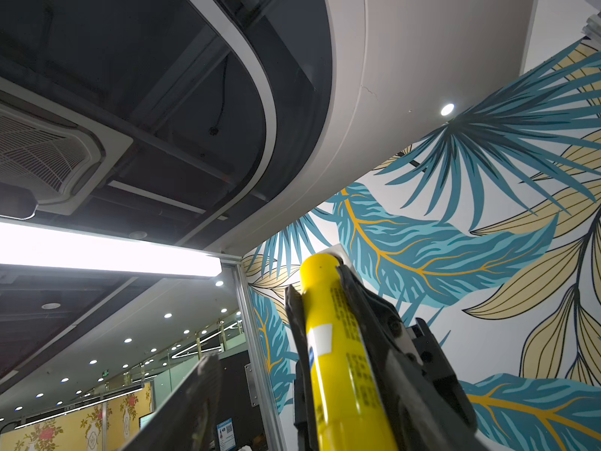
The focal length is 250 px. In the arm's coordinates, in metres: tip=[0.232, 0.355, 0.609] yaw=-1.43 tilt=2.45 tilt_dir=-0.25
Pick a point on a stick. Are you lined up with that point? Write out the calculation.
Stick: pixel (336, 351)
Going straight down, the gripper lands at: (307, 385)
Error right in the image ≈ 0.014 m
Error up in the image ≈ -0.002 m
Image right, in the arm's axes = (cos(yaw), sin(yaw)) = (cos(-1.43), sin(-1.43)) = (0.140, -0.990)
Image up, in the arm's axes = (-sin(yaw), cos(yaw)) = (0.990, 0.140)
Move = error right × image right + error up × image up = 0.014 × (0.140, -0.990) + (-0.002) × (0.990, 0.140) = (0.000, -0.014) m
Goal = tip + move = (0.232, 0.355) + (0.000, -0.014) = (0.232, 0.341) m
Distance to move = √(0.000² + (-0.014)²) = 0.014 m
Lined up (within 0.02 m)? 0.014 < 0.02, so yes
